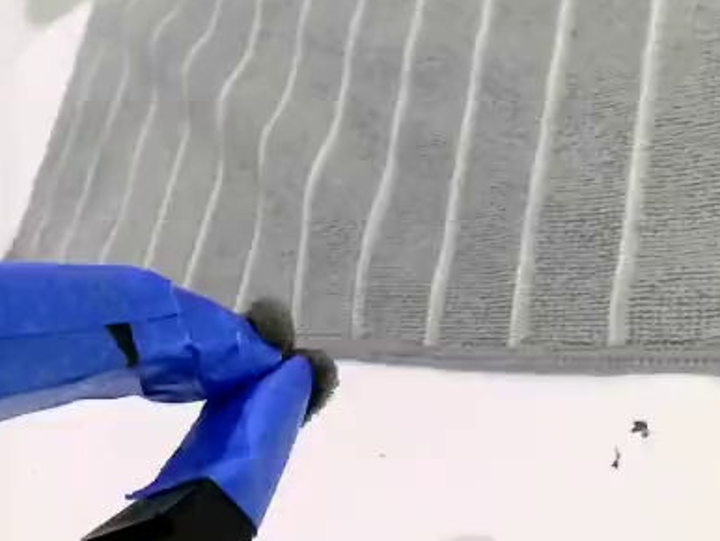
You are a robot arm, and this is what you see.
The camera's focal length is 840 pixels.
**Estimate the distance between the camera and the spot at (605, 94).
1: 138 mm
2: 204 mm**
2

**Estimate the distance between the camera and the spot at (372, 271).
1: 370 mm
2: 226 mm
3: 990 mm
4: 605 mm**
2

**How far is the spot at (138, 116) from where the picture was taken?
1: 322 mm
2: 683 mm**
1

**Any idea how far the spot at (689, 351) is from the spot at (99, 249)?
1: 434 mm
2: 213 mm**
2

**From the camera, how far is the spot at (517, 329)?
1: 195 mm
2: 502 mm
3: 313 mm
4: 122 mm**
1

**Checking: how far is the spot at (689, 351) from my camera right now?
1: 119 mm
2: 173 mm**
2

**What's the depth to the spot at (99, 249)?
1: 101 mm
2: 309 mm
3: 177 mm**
2

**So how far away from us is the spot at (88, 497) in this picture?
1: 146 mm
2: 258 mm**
2

